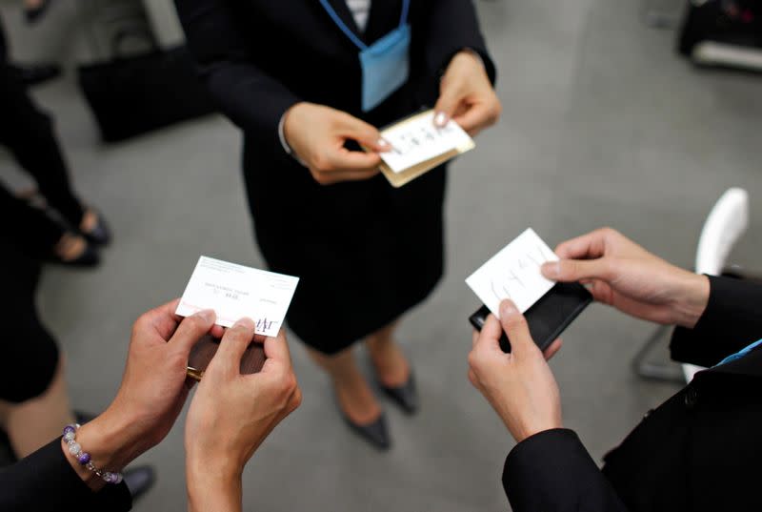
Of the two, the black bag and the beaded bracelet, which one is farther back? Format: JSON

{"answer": "black bag"}

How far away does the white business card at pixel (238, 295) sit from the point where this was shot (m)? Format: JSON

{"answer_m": 0.62}

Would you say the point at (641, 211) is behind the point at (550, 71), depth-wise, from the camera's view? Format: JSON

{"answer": false}

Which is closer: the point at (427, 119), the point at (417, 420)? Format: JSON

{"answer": "point at (427, 119)"}

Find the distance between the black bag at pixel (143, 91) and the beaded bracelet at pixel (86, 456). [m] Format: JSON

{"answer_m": 1.40}

